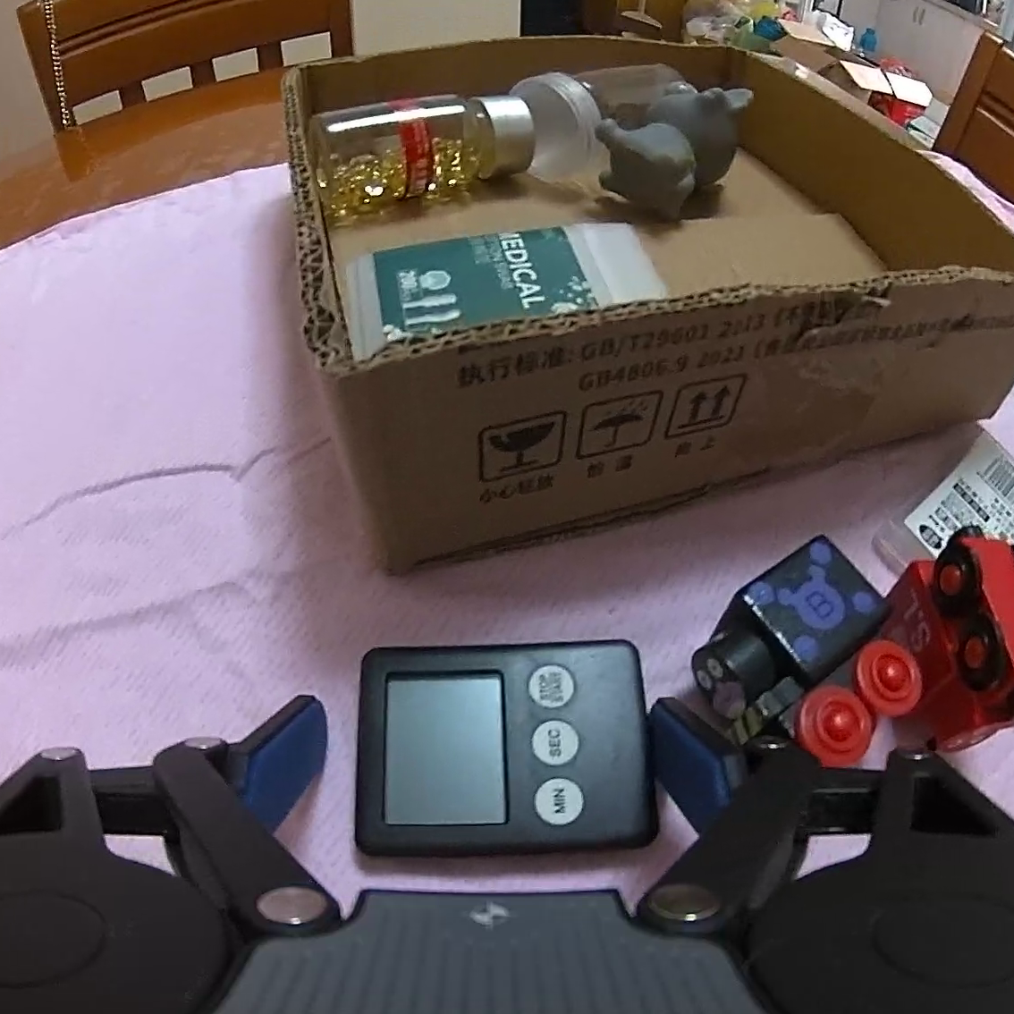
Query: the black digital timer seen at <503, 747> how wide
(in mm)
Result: Just about 64 millimetres.
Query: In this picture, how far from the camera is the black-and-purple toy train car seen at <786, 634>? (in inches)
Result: Roughly 5.5 inches from the viewpoint.
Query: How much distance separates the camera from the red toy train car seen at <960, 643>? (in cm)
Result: 12.9 centimetres, roughly.
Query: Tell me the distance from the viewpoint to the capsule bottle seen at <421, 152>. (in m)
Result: That's 0.235 metres.
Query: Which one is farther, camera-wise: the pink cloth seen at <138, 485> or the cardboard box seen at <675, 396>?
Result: The pink cloth, by depth.
